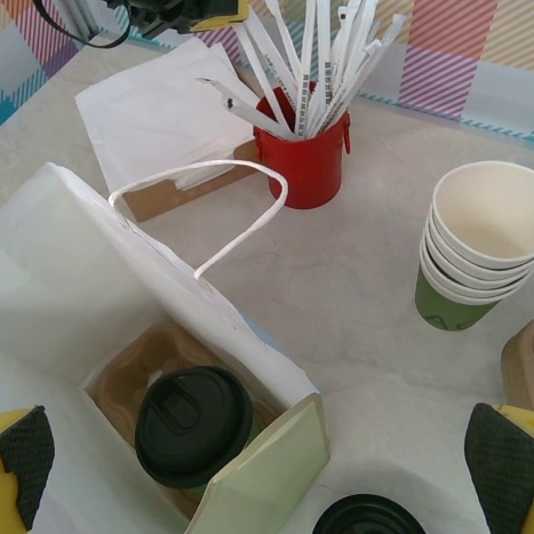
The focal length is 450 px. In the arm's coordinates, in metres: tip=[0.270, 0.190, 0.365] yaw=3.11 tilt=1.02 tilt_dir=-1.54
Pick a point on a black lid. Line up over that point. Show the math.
Black lid: at (196, 414)
Where the gripper would land: (302, 515)
Error right in the picture ≈ -0.066 m
Error up in the picture ≈ 0.056 m
Picture right, in the arm's axes = (cos(yaw), sin(yaw)) = (cos(3.11), sin(3.11)) = (-1.000, 0.032)
Picture up, in the arm's axes = (-sin(yaw), cos(yaw)) = (-0.032, -1.000)
Move = error right * picture right + error up * picture up = -0.066 * (-1.000, 0.032) + 0.056 * (-0.032, -1.000) = (0.064, -0.058) m
Target = tip + move = (0.270, 0.190) + (0.064, -0.058) = (0.334, 0.132) m
Length of the move = sqrt(0.064^2 + (-0.058)^2) = 0.086 m
Already lined up (within 0.02 m)? 0.086 >= 0.02, so no
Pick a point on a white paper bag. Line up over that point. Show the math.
White paper bag: at (18, 319)
Where the gripper would land: (302, 515)
Error right in the picture ≈ -0.187 m
Error up in the picture ≈ 0.113 m
Picture right, in the arm's axes = (cos(yaw), sin(yaw)) = (cos(3.11), sin(3.11)) = (-1.000, 0.032)
Picture up, in the arm's axes = (-sin(yaw), cos(yaw)) = (-0.032, -1.000)
Move = error right * picture right + error up * picture up = -0.187 * (-1.000, 0.032) + 0.113 * (-0.032, -1.000) = (0.183, -0.119) m
Target = tip + move = (0.270, 0.190) + (0.183, -0.119) = (0.453, 0.071) m
Length of the move = sqrt(0.183^2 + (-0.119)^2) = 0.218 m
Already lined up (within 0.02 m)? 0.218 >= 0.02, so no
